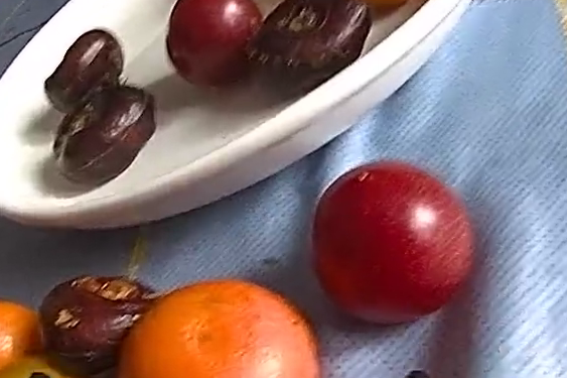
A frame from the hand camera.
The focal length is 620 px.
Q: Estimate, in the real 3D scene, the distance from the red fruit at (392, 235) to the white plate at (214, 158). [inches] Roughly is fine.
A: 2in
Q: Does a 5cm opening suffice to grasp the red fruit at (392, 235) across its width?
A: yes
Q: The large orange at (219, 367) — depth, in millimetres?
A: 126mm
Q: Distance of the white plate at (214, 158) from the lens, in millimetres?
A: 161mm
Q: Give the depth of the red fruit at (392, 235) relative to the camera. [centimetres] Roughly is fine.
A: 13cm
